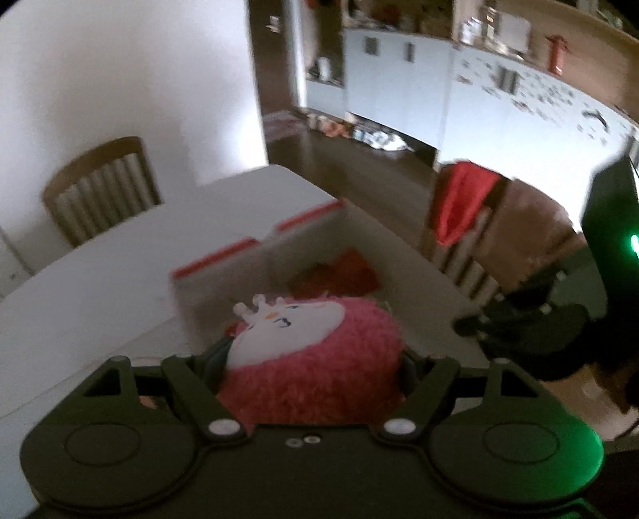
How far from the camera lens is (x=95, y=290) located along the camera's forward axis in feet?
1.274

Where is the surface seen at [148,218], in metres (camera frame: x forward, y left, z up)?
(0.497, 0.314, 0.099)

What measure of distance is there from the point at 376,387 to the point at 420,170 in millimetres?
2126

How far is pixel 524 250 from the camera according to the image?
18.98 inches

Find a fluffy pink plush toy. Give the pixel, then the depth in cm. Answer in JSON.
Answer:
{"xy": [319, 359], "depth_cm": 11.3}

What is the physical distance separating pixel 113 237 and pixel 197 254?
0.211 meters

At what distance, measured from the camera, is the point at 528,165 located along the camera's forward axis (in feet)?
4.232

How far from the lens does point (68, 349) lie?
12.44 inches

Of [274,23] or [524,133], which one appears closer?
[524,133]

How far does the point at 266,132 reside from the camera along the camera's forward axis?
2481 mm

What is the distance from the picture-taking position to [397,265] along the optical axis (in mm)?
293

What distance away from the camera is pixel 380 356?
0.378 ft

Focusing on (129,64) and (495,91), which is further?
(495,91)

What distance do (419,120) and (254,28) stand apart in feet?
5.843

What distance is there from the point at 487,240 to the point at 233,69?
3.672 feet

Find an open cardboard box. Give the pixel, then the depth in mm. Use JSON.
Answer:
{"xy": [224, 260], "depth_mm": 279}

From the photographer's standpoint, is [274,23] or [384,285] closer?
[384,285]

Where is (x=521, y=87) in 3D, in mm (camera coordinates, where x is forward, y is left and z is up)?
(1064, -1105, 979)

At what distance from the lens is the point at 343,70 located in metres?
2.188
